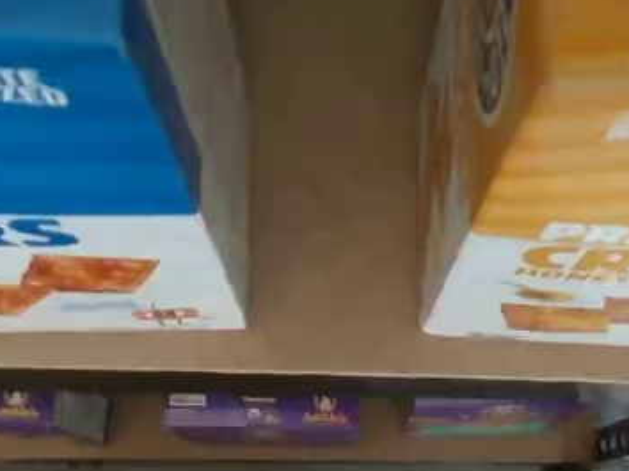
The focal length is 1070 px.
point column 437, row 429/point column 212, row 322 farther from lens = Point column 437, row 429.
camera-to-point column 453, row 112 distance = 23 centimetres.
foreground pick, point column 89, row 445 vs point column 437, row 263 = Point column 437, row 263.
